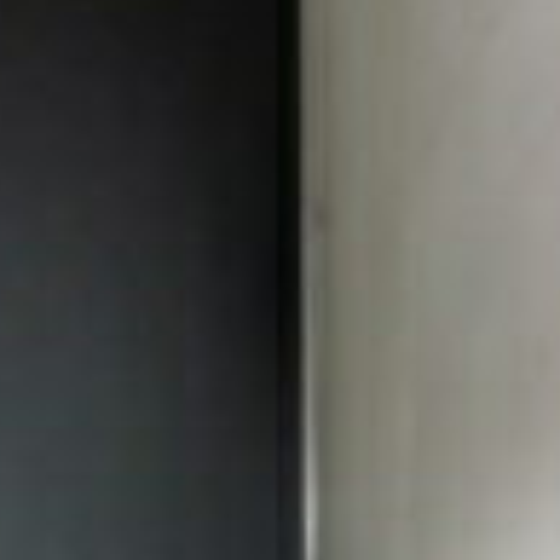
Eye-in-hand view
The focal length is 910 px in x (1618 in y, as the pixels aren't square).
Give me the depth of the point at x=20, y=383. Give it in metres.
Answer:
Depth: 0.100 meters.
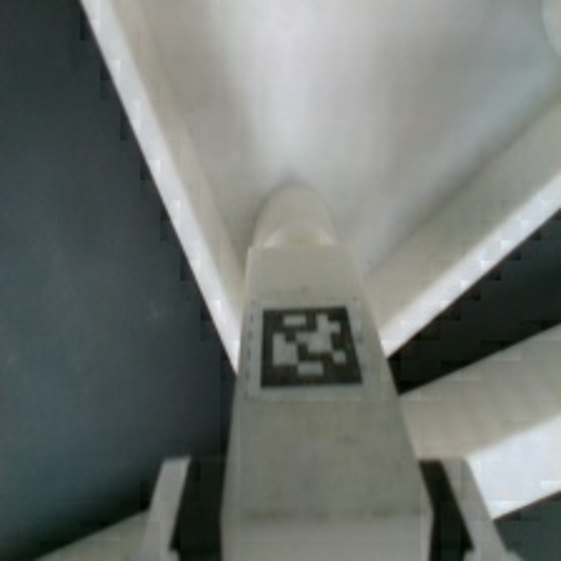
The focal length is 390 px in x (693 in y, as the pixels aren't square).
Give me the depth of the point at x=11, y=289. Give it in metres.
Answer:
Depth: 0.157 meters.
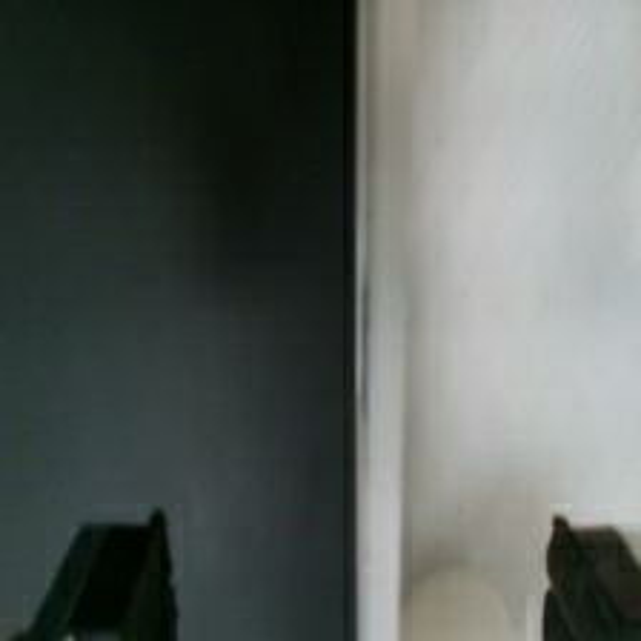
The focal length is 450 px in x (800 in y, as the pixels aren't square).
Give me the depth of the point at x=356, y=52. Give it in metres.
Answer:
Depth: 0.099 meters.
